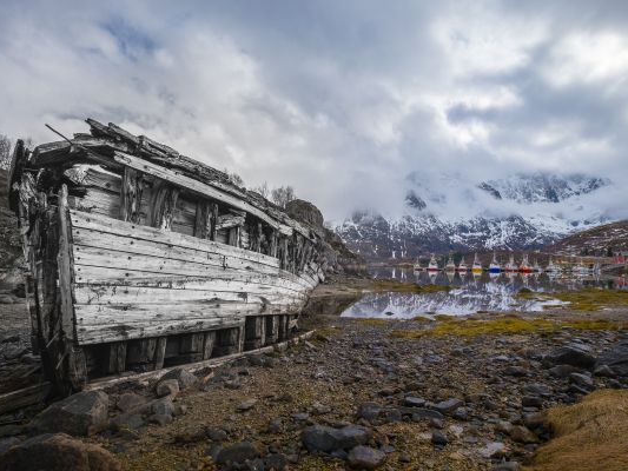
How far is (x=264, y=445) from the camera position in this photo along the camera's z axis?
5.55 metres

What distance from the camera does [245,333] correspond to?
1216 centimetres

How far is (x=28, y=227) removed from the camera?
887 cm

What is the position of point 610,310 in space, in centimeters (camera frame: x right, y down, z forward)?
(2150, 543, 2818)

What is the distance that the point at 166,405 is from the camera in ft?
22.1

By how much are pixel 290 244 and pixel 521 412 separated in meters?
12.9

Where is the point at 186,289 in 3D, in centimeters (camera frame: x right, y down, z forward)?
(-302, 127, 917)

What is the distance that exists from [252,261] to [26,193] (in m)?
5.75

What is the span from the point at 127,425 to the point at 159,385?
61.4 inches

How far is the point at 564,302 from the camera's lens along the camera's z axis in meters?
36.6

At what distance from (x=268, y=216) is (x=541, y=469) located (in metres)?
10.9

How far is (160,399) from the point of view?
272 inches

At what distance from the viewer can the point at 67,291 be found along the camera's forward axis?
23.6ft

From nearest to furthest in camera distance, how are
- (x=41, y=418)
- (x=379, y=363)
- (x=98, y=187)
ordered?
(x=41, y=418) < (x=98, y=187) < (x=379, y=363)

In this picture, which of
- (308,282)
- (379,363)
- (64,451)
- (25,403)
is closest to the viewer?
(64,451)

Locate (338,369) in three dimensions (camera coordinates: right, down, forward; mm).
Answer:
(654, 3554, 10291)

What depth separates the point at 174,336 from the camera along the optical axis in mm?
9467

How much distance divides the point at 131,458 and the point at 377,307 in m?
30.4

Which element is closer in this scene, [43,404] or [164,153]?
[43,404]

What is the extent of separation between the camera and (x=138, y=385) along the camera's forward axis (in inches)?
313

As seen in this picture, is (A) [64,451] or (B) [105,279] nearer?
(A) [64,451]

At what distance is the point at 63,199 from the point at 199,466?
5.34 meters
